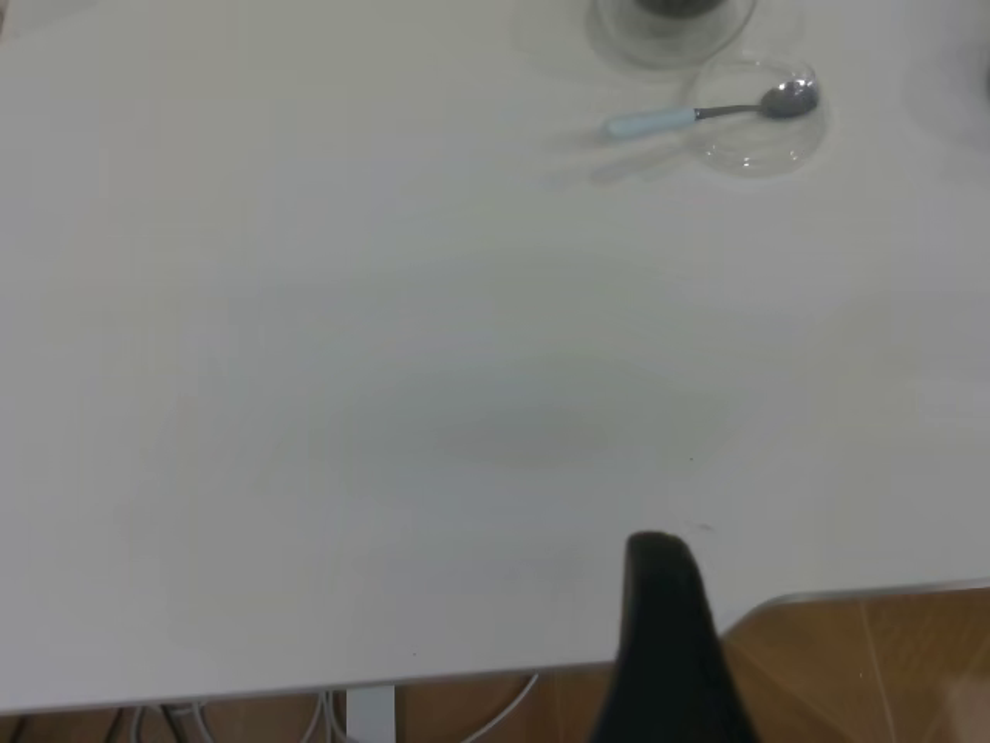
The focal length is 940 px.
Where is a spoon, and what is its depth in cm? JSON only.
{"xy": [792, 99], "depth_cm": 58.1}
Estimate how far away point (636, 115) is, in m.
0.585
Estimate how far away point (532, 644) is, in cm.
45.6
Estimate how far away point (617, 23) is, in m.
0.614
